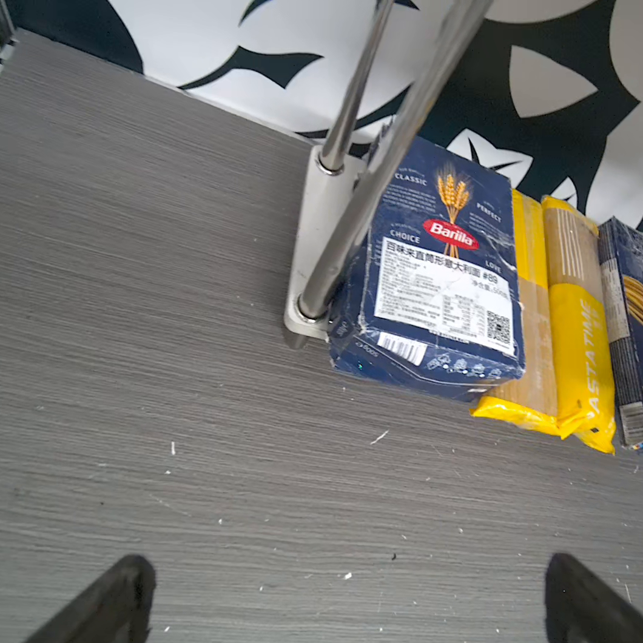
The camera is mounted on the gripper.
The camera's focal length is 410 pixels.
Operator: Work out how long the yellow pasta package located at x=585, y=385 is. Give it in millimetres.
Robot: 266
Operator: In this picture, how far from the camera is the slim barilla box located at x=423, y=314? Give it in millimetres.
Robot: 300
